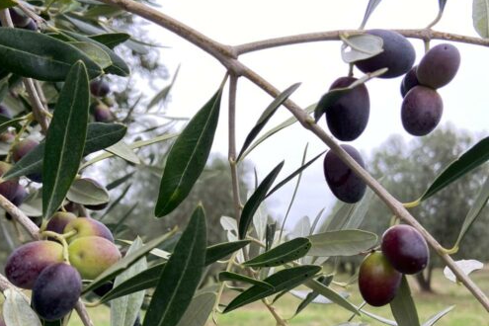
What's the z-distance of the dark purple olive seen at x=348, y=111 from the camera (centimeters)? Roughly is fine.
Approximately 41 centimeters.
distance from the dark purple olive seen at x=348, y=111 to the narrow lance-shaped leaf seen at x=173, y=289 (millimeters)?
Approximately 105 millimeters.
